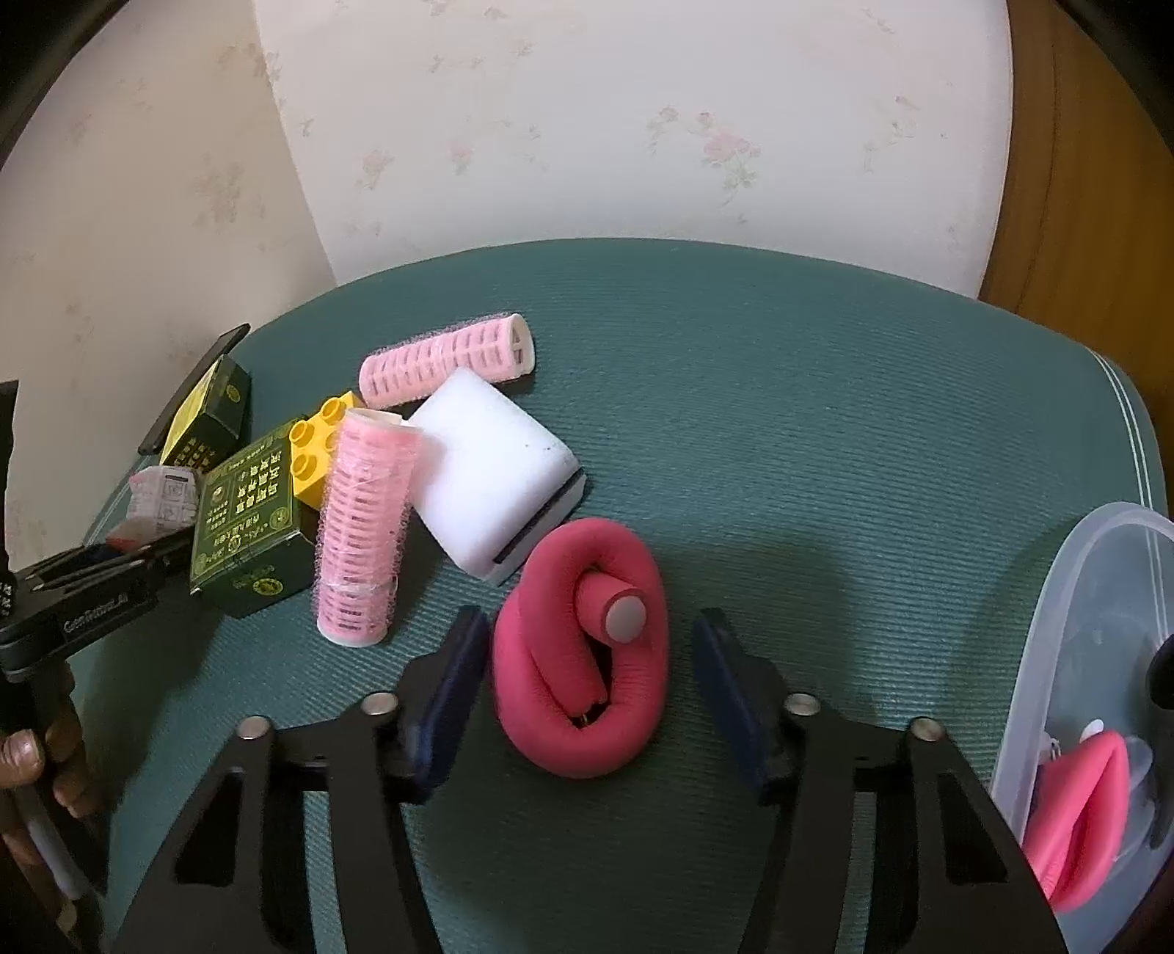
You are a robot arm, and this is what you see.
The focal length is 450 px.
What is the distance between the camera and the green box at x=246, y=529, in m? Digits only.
0.125
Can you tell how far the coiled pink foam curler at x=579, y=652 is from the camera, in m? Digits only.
0.101
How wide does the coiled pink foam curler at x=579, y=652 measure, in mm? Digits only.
43
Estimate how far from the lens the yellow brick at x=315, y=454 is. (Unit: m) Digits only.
0.132
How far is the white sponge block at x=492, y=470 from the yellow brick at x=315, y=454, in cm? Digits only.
6.7
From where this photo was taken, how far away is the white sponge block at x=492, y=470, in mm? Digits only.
122
